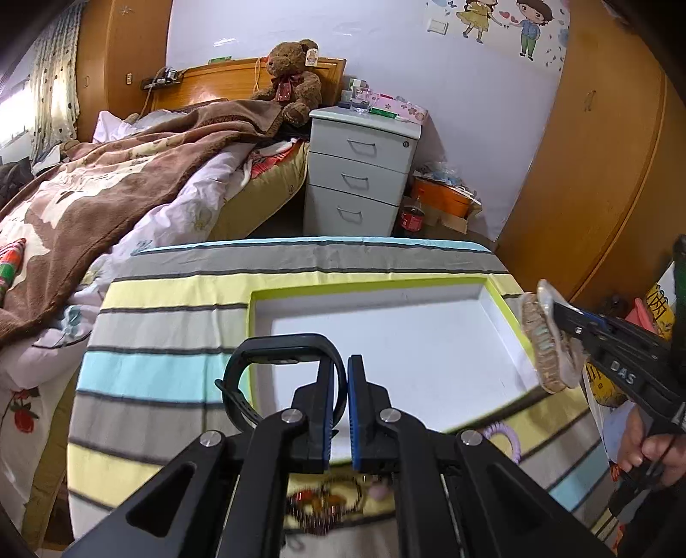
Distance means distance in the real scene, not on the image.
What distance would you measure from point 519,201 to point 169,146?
1.625 meters

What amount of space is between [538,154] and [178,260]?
1496 millimetres

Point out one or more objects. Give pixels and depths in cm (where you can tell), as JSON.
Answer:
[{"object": "black band", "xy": [275, 365]}, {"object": "tray", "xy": [429, 344], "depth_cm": 25.5}, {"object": "striped cloth", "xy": [172, 300], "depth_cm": 24.4}, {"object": "beaded bracelet", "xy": [326, 502]}, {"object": "purple coil tie", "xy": [505, 431]}]

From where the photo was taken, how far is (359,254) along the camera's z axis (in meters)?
0.338

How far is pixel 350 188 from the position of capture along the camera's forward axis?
3.170 feet

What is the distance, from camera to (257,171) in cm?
76.4

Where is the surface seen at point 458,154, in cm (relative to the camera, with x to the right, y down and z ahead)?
(61.4, -72.1, 111.5)

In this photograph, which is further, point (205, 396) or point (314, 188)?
point (314, 188)

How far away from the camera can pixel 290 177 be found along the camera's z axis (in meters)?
0.890

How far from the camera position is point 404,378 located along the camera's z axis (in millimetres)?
224

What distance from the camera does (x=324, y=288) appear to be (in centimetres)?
24.8

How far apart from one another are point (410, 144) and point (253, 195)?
21.91 inches

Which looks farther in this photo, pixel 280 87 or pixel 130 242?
pixel 280 87

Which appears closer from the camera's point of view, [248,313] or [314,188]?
[248,313]

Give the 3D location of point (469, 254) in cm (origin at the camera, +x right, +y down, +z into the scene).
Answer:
(21.2, -6.6, 38.8)

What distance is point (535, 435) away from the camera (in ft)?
0.620

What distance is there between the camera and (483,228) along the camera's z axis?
133.6 cm

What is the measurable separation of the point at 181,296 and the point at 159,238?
0.851 ft
